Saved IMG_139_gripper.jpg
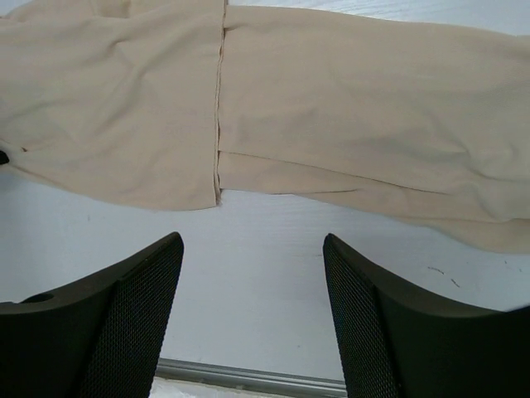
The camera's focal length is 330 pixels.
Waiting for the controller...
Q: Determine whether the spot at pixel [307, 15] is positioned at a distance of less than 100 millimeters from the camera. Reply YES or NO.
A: NO
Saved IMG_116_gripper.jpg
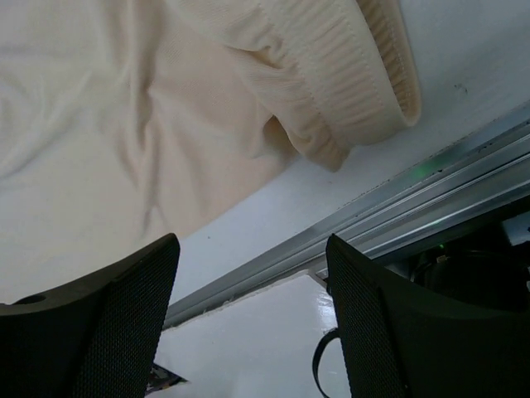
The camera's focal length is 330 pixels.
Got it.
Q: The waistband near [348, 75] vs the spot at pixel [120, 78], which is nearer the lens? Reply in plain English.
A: The waistband near [348, 75] is closest.
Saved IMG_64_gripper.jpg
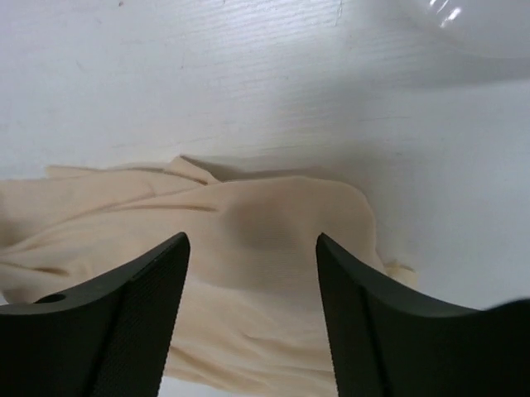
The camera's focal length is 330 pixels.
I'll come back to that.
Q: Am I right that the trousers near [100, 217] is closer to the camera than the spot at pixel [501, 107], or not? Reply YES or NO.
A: NO
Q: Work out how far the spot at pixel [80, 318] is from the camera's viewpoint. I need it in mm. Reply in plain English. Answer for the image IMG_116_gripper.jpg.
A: 70 millimeters from the camera.
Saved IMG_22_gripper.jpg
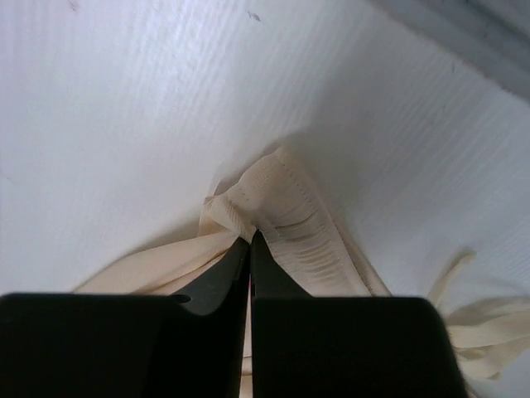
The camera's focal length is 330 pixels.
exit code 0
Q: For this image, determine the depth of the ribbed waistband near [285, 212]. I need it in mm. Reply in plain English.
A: It's roughly 158 millimeters from the lens.
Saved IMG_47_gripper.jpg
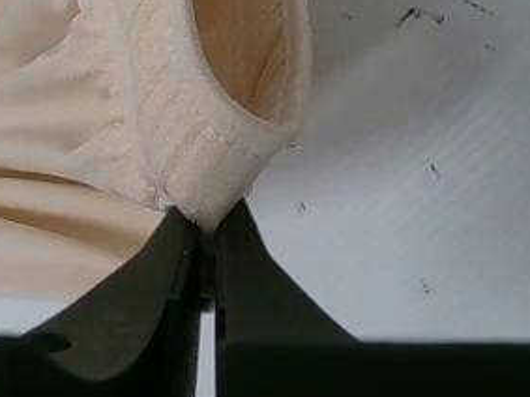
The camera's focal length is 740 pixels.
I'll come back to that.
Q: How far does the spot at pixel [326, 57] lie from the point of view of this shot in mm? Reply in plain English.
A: The spot at pixel [326, 57] sits about 246 millimeters away.
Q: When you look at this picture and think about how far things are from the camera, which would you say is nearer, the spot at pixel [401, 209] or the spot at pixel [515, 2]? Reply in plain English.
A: The spot at pixel [515, 2] is closer.
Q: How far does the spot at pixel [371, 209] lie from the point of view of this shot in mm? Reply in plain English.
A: Around 272 millimeters.
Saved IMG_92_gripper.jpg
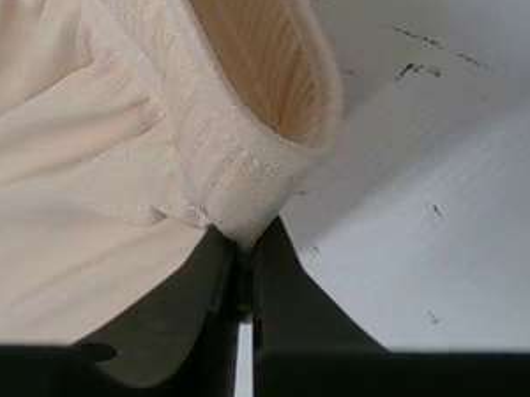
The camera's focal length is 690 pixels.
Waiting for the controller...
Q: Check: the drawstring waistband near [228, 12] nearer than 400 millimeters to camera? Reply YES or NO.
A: YES
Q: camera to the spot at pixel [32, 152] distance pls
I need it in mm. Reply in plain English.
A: I'd estimate 275 millimeters.
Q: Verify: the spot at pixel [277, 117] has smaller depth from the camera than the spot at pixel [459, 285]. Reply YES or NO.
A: YES
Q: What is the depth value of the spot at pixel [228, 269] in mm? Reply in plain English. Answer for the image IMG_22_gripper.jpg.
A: 100 millimeters.
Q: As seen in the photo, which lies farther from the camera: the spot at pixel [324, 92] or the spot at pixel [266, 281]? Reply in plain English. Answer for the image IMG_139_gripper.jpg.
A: Looks like the spot at pixel [266, 281].
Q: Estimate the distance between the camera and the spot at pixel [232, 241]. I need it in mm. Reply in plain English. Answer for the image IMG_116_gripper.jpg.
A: Estimated at 275 millimeters.
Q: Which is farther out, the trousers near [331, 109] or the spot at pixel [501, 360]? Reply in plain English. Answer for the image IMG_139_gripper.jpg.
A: The farther one is the trousers near [331, 109].
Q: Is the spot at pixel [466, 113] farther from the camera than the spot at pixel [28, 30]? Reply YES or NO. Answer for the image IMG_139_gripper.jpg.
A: NO
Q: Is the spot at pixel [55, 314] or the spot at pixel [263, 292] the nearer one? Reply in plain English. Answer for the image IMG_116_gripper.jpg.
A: The spot at pixel [55, 314] is closer.
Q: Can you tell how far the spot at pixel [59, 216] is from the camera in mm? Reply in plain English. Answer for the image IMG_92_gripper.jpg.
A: 282 millimeters, roughly.
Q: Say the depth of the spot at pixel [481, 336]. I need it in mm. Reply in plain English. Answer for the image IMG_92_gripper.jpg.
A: Around 280 millimeters.
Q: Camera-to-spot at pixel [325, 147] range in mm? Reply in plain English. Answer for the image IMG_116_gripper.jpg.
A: Somewhere near 150 millimeters.
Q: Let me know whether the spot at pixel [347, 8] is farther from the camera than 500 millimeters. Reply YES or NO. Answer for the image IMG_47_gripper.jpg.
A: NO
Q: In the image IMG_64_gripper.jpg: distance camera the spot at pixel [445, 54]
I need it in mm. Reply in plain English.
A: The camera is 173 millimeters from the spot at pixel [445, 54].
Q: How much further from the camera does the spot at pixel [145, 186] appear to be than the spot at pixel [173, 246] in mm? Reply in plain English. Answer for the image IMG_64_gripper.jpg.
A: The spot at pixel [145, 186] is 115 millimeters farther back.
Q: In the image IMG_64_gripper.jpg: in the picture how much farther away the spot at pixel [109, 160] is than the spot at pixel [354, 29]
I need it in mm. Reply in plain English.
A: It's 66 millimeters deeper.
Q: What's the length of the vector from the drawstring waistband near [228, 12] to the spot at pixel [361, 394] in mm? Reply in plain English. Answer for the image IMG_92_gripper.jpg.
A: Estimated: 150 millimeters.
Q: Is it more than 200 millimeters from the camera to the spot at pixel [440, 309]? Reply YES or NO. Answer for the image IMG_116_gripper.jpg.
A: NO
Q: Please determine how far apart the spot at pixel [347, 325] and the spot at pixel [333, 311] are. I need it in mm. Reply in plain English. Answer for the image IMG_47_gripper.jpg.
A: Approximately 8 millimeters.
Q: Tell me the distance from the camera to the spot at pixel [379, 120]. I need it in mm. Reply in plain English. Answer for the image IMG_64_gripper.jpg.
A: 195 millimeters from the camera.
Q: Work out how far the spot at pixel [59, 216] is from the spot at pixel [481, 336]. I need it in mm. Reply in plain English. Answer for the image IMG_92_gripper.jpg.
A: My estimate is 176 millimeters.
